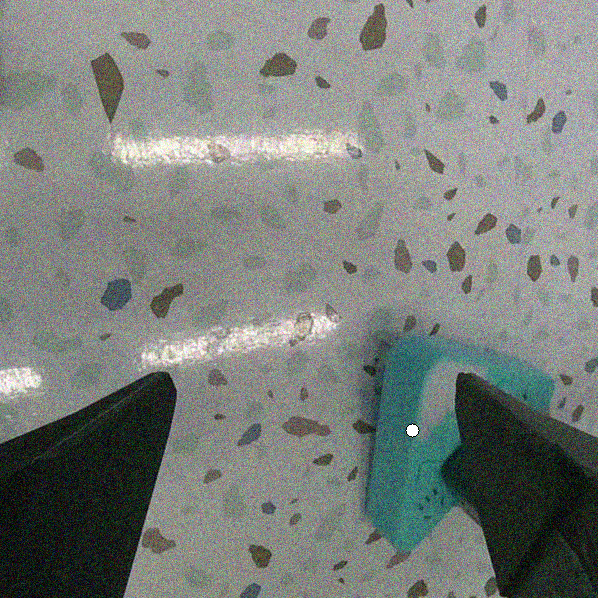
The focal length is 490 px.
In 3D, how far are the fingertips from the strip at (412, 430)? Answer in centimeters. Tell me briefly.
Approximately 13.1 cm.
